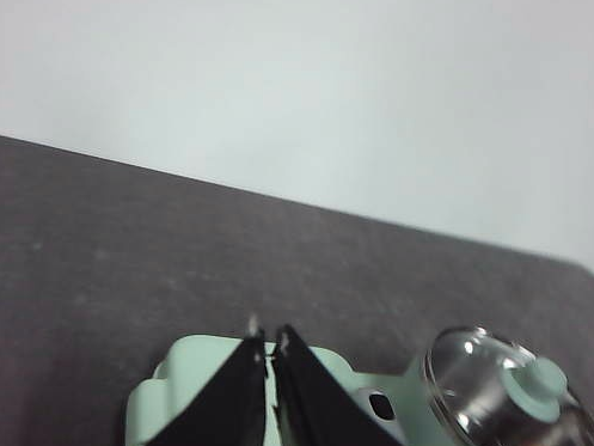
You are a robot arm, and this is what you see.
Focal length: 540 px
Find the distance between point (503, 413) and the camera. 49.6 cm
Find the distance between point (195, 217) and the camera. 70.5 cm
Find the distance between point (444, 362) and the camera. 47.9 cm
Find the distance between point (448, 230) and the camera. 98.1 cm
